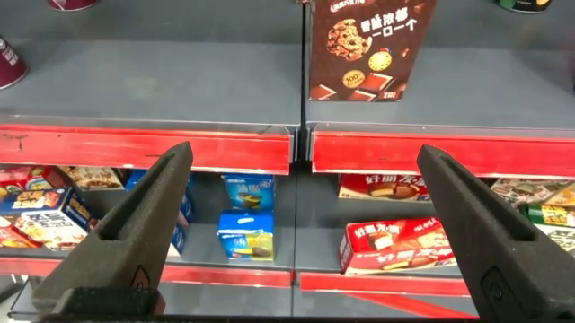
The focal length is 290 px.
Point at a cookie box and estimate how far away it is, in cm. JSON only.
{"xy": [246, 225], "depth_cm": 54.2}
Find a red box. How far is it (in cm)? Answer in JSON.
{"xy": [393, 187], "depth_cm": 68.6}
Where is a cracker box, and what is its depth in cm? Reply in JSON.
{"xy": [398, 245], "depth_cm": 53.8}
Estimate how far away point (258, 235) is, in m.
0.543
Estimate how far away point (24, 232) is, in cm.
57.4
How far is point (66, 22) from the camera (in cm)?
39.5
